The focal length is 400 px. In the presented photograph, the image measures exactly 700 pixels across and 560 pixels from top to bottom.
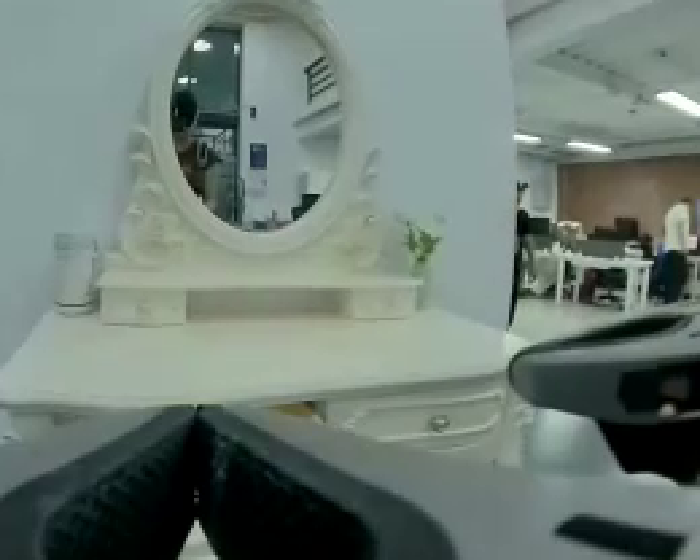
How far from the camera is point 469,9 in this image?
1228mm

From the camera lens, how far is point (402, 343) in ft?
2.752

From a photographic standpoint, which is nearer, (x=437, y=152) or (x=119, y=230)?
(x=119, y=230)

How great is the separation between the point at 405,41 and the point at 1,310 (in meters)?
1.310

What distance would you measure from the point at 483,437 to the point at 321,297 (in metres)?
0.456

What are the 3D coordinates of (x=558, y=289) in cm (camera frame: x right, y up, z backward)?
(304.8, -20.2, -620.0)

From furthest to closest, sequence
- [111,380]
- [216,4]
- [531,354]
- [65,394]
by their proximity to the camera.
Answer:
[216,4] > [111,380] > [65,394] > [531,354]

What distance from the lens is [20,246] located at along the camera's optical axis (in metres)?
0.703

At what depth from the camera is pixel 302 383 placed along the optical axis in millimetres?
603

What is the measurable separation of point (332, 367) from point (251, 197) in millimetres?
483

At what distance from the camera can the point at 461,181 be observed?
4.125ft

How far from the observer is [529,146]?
612.7cm

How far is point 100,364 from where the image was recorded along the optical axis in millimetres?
536

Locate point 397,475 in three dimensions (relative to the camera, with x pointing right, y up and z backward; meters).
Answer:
(0.011, -0.038, -0.083)

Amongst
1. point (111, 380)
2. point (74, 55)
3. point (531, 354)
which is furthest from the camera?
point (74, 55)

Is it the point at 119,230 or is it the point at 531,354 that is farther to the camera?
the point at 119,230

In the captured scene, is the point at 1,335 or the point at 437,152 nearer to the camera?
the point at 1,335

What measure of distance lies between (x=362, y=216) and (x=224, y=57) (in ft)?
1.739

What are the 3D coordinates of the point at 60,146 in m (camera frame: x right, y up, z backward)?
(-0.632, 0.290, -0.707)

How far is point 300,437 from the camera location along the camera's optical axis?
0.097 metres

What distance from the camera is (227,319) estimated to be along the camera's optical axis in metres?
0.875

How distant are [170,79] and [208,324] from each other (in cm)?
56.2

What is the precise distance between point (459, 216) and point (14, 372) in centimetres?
118.5
